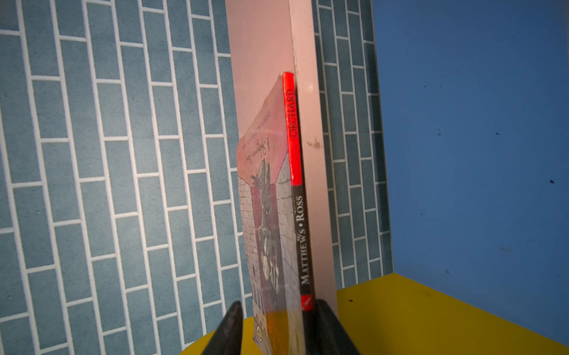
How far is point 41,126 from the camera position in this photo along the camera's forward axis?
30.5 cm

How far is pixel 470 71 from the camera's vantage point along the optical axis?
0.239 metres

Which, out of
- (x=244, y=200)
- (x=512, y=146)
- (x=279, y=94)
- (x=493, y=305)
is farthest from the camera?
(x=493, y=305)

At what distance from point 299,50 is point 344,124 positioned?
0.408 m

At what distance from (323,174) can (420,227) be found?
0.308 metres

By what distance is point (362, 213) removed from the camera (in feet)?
1.570

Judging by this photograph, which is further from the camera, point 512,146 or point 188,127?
point 188,127

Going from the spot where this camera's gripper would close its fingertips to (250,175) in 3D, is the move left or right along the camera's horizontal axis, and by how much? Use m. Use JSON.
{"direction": "left", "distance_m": 0.022}

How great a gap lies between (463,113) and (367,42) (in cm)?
33.3

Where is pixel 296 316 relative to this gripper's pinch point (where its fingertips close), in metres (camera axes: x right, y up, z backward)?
(0.009, -0.007, -0.002)

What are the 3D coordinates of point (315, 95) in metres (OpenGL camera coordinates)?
(0.017, 0.041, -0.092)

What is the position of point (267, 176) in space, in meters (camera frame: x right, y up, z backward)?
(-0.006, 0.008, -0.120)

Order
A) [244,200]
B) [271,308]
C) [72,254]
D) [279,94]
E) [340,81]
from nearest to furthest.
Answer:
[279,94] → [271,308] → [244,200] → [72,254] → [340,81]

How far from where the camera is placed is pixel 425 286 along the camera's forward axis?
1.033 feet

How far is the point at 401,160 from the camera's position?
334 millimetres

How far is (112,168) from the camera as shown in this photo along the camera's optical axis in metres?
0.331

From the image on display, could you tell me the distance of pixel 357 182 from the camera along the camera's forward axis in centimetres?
47.3

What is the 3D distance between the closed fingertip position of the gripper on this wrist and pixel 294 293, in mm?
9

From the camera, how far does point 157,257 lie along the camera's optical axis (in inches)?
13.89

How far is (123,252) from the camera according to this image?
33.9 centimetres

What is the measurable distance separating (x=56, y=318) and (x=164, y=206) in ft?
0.742

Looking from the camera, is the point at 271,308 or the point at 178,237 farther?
the point at 178,237

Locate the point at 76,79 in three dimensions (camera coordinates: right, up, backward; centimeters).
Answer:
(-31.9, 16.5, -31.6)

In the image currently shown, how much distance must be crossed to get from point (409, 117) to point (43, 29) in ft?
1.892

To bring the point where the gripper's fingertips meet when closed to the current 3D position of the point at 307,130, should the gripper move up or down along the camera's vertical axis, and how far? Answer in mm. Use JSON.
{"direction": "up", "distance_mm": 76}

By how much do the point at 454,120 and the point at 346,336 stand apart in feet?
1.016

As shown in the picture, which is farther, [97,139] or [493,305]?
[97,139]
